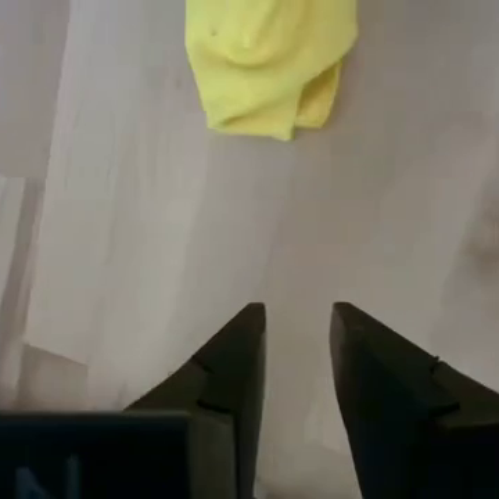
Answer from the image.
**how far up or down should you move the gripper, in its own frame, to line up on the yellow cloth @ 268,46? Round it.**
8 centimetres up.

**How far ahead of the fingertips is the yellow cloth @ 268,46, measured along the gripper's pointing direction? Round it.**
13 centimetres.

